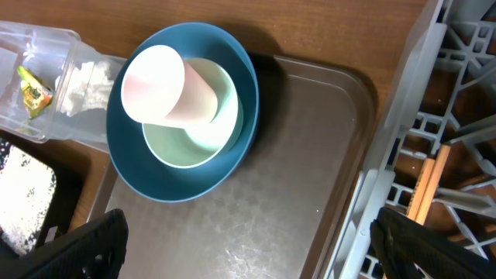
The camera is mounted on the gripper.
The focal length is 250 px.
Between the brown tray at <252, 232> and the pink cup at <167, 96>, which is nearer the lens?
Of the two, the pink cup at <167, 96> and the brown tray at <252, 232>, the one nearest the camera is the pink cup.
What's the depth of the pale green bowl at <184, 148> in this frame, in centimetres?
Seen from the camera, the pale green bowl at <184, 148> lies at a depth of 30 centimetres.
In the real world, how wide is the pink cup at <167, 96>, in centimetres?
For the pink cup at <167, 96>, the width is 9 centimetres.
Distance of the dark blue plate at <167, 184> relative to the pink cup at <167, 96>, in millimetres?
Between the pink cup at <167, 96> and the dark blue plate at <167, 184>, the distance is 115 millimetres.
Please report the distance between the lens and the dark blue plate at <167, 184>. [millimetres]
The estimated depth of the dark blue plate at <167, 184> from the camera is 293 millimetres.
